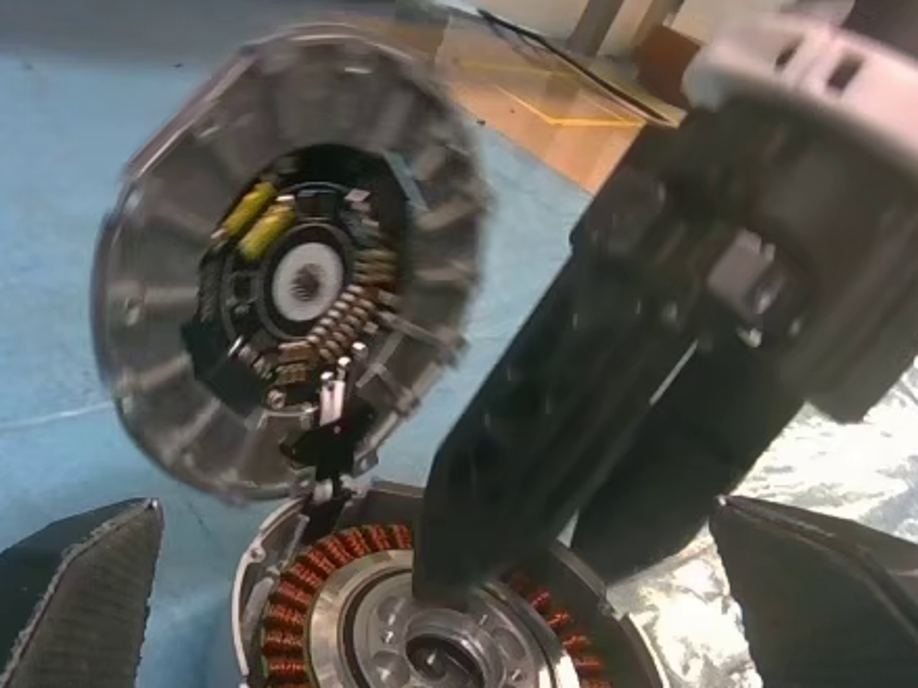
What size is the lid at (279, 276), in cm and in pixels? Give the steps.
Real size ~ 8.9 cm
Edge pixels: (146, 452), (432, 76)
Size in pixels = sqrt((432 - 146)**2 + (452 - 76)**2) = 472 px
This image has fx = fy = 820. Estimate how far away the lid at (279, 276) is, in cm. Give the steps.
Distance from the camera = focal length * real size / size in pixels = 820 * 8.9 / 472 = 15.5 cm
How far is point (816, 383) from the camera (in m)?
0.141
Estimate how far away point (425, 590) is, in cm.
16.8
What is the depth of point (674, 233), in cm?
13.9
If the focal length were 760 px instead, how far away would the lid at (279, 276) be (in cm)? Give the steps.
Distance from the camera = focal length * real size / size in pixels = 760 * 8.9 / 472 = 14.3 cm
